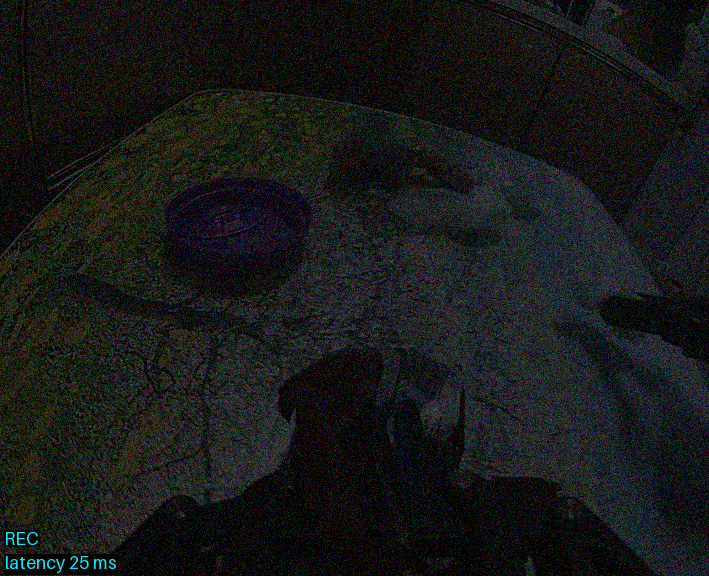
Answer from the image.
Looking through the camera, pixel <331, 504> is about 7 cm away.
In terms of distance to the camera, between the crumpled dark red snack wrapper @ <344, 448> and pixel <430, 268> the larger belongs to pixel <430, 268>.
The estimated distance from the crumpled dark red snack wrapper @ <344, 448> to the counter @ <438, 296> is 14 cm.
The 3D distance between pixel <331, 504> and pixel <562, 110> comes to 127 cm.
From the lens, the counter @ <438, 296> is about 20 cm away.
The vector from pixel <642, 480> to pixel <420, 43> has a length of 131 cm.
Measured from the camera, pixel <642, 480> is 13 cm away.
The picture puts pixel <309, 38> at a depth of 56 cm.
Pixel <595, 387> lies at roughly 18 cm from the camera.
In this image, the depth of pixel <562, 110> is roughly 93 cm.
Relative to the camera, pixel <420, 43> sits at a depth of 102 cm.
